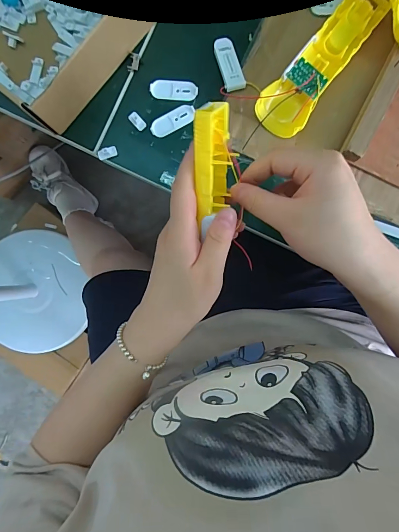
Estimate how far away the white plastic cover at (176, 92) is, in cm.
35.2
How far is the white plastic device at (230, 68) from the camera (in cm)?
34.4
